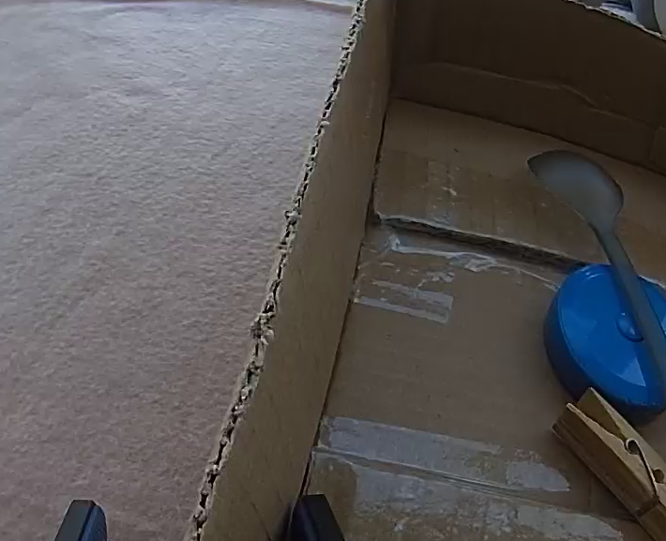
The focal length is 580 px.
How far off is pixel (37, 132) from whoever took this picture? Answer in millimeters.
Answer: 215 mm.
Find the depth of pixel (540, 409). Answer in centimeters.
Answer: 15.0 cm.
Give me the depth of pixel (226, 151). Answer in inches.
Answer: 8.3 in.
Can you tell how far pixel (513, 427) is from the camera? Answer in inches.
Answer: 5.7 in.
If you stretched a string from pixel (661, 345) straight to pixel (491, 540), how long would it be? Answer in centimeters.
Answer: 7.8 cm.
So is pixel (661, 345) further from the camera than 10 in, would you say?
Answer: No.
